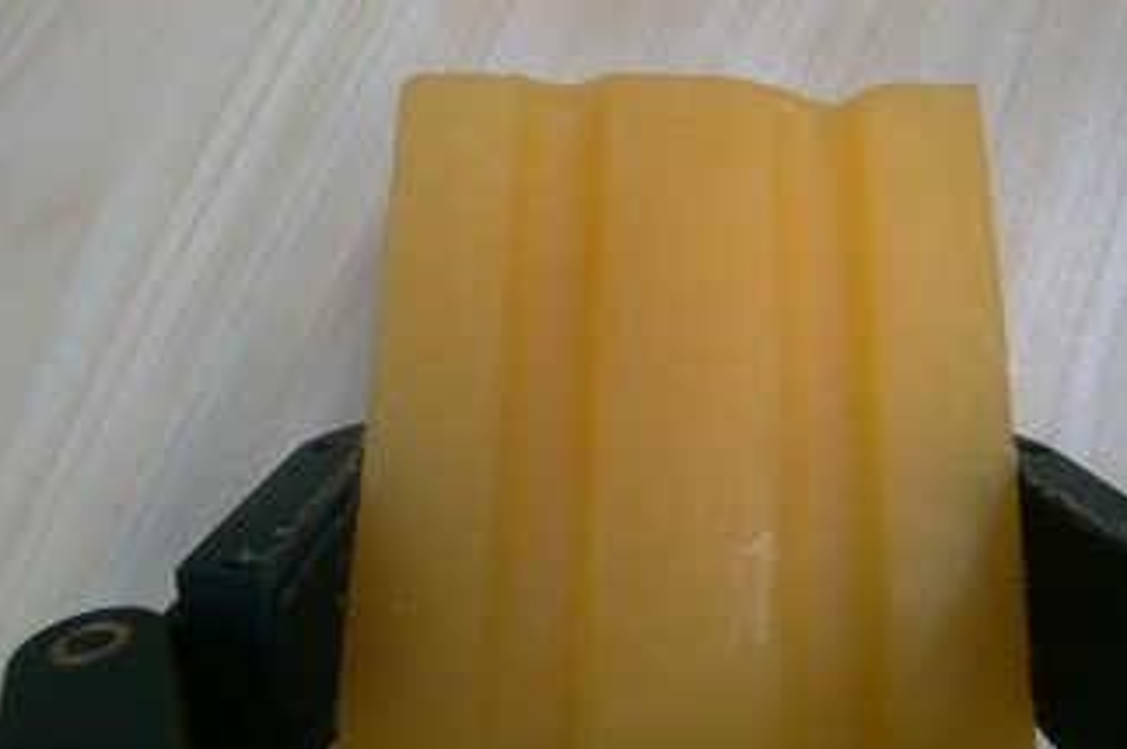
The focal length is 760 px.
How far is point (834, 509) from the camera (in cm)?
7.1
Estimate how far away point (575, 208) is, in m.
0.08
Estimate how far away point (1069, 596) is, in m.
0.07
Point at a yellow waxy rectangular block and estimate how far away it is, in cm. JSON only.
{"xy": [680, 474], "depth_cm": 7.2}
